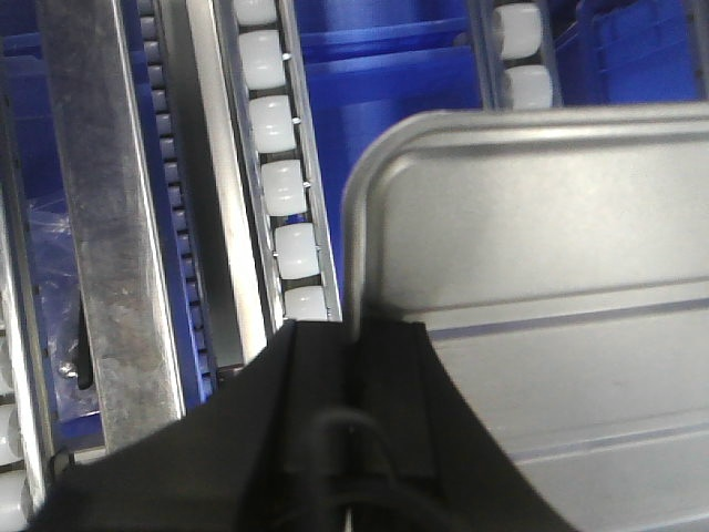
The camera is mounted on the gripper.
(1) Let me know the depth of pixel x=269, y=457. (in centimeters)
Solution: Around 7.2 cm.
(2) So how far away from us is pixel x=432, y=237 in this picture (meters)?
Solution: Around 0.122 m.
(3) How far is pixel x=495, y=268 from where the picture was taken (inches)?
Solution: Around 5.1 in.
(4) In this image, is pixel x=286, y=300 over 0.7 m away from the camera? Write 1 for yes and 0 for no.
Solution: 0
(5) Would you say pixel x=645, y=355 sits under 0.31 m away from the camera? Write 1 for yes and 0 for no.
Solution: 1
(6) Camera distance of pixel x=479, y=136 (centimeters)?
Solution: Around 11.2 cm.
